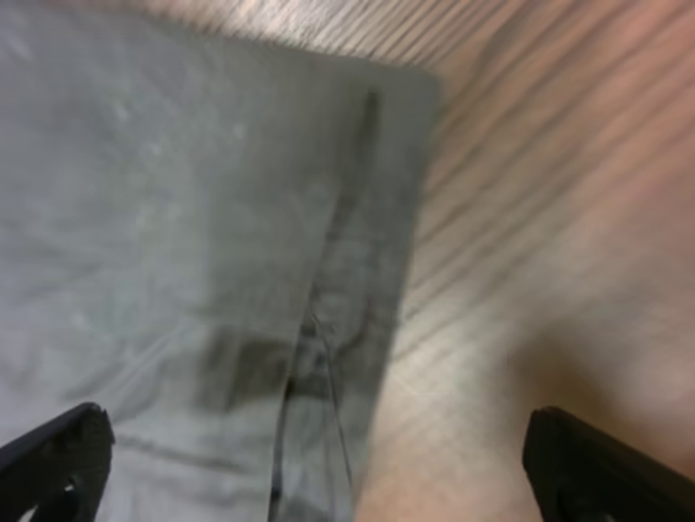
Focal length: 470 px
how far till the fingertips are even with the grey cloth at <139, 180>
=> 3.8 inches
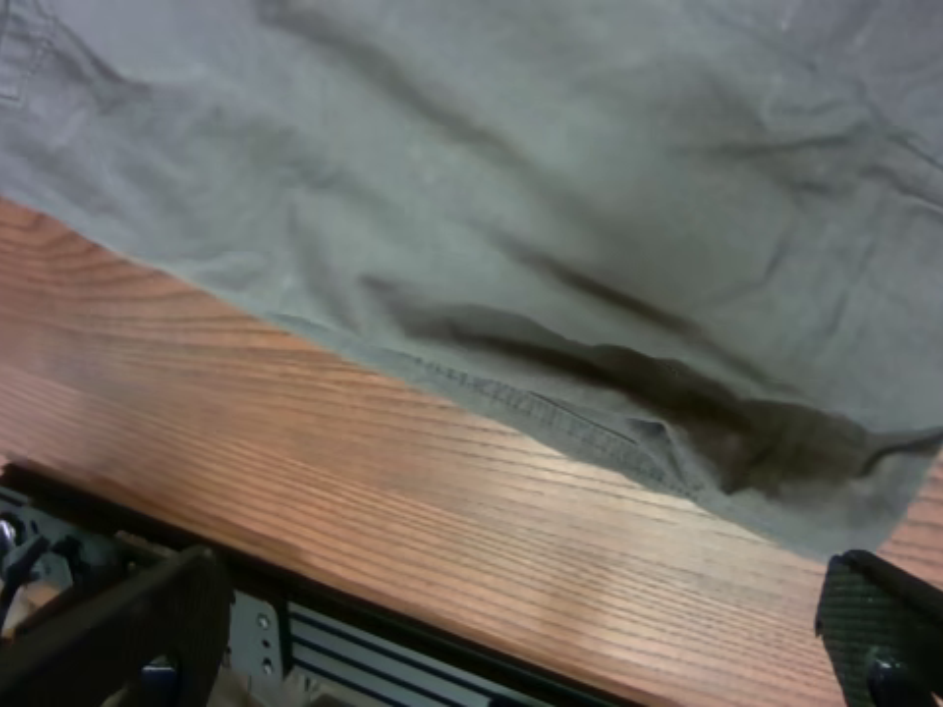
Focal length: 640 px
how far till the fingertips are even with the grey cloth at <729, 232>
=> 6.1 inches
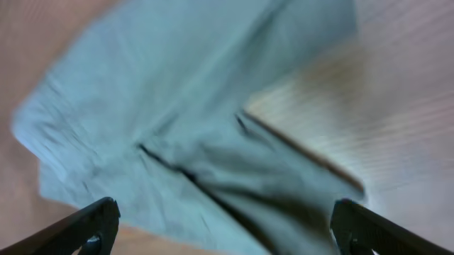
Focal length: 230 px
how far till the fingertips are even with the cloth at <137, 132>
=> 9.5 inches
